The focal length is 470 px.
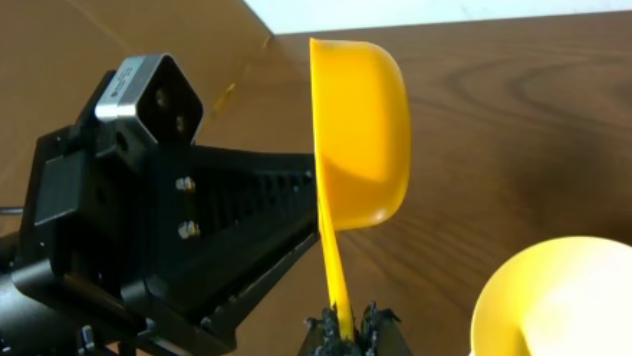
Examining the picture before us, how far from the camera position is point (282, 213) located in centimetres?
16.8

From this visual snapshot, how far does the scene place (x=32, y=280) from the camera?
0.133 metres

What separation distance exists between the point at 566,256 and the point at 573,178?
5.27 inches

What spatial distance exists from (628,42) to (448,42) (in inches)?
8.51

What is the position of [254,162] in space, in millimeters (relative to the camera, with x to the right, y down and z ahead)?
(-23, -6, 182)

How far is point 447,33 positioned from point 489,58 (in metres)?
0.094

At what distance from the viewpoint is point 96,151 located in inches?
6.57

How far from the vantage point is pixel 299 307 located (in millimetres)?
502

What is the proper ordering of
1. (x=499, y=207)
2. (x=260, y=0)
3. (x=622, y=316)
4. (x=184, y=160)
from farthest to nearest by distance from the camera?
(x=260, y=0) → (x=499, y=207) → (x=622, y=316) → (x=184, y=160)

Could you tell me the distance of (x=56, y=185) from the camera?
0.152 meters

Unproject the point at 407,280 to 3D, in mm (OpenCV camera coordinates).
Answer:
(87, 97, 436)

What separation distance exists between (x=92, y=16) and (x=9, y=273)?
2.385 feet

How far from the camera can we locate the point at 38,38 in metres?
0.743

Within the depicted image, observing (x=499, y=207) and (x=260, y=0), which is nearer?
(x=499, y=207)

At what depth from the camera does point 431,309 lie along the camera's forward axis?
404 millimetres

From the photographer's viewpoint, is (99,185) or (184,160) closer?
(99,185)

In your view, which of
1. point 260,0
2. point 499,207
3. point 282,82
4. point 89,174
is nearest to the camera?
point 89,174

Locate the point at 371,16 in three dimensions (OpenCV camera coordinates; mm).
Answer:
(86, -248, 718)

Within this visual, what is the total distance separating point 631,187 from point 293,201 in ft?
1.037

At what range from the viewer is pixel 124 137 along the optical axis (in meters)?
0.177

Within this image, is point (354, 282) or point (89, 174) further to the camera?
point (354, 282)

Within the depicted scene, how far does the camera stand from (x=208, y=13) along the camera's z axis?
0.888 meters

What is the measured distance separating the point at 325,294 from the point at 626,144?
0.314 metres
